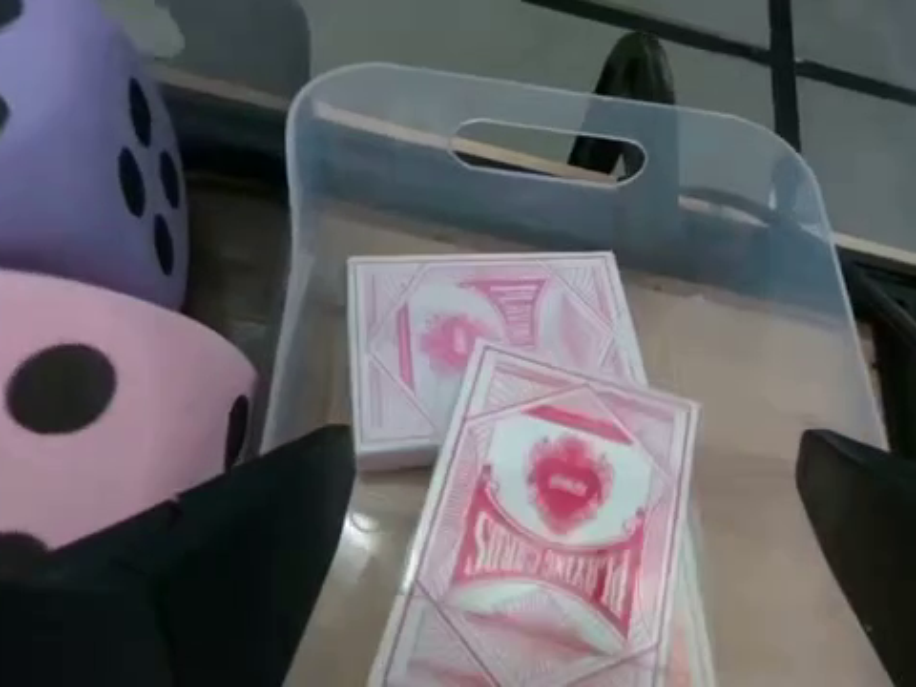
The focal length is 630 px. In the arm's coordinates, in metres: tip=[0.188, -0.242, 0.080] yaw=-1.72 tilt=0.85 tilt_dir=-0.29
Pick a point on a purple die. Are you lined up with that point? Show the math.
Purple die: pixel (48, 193)
Going straight down, the gripper lands at: (528, 515)
Offset right in the image: about -0.110 m
Offset up in the image: about 0.053 m
Image right, in the arm's axes = (cos(yaw), sin(yaw)) = (cos(-1.72), sin(-1.72)) = (-0.149, -0.989)
Image up, in the arm's axes = (-sin(yaw), cos(yaw)) = (0.989, -0.149)
Move = offset right * image right + offset up * image up = -0.110 * (-0.149, -0.989) + 0.053 * (0.989, -0.149) = (0.069, 0.101) m
Target = tip + move = (0.188, -0.242) + (0.069, 0.101) = (0.257, -0.141) m
Length of the move = sqrt(0.069^2 + 0.101^2) = 0.122 m
Lined up (within 0.02 m)? 0.122 >= 0.02, so no
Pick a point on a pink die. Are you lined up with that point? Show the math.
Pink die: pixel (83, 392)
Going straight down, the gripper lands at: (528, 515)
Offset right in the image: about -0.088 m
Offset up in the image: about 0.009 m
Image right, in the arm's axes = (cos(yaw), sin(yaw)) = (cos(-1.72), sin(-1.72)) = (-0.149, -0.989)
Image up, in the arm's axes = (-sin(yaw), cos(yaw)) = (0.989, -0.149)
Move = offset right * image right + offset up * image up = -0.088 * (-0.149, -0.989) + 0.009 * (0.989, -0.149) = (0.022, 0.086) m
Target = tip + move = (0.188, -0.242) + (0.022, 0.086) = (0.210, -0.156) m
Length of the move = sqrt(0.022^2 + 0.086^2) = 0.089 m
Lined up (within 0.02 m)? 0.089 >= 0.02, so no
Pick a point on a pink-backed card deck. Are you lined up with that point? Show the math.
Pink-backed card deck: pixel (548, 582)
Going straight down, the gripper lands at: (528, 515)
Offset right in the image: about 0.004 m
Offset up in the image: about -0.016 m
Image right, in the arm's axes = (cos(yaw), sin(yaw)) = (cos(-1.72), sin(-1.72)) = (-0.149, -0.989)
Image up, in the arm's axes = (-sin(yaw), cos(yaw)) = (0.989, -0.149)
Move = offset right * image right + offset up * image up = 0.004 * (-0.149, -0.989) + (-0.016) * (0.989, -0.149) = (-0.016, -0.002) m
Target = tip + move = (0.188, -0.242) + (-0.016, -0.002) = (0.172, -0.244) m
Length of the move = sqrt((-0.016)^2 + (-0.002)^2) = 0.016 m
Lined up (within 0.02 m)? 0.016 < 0.02, so yes
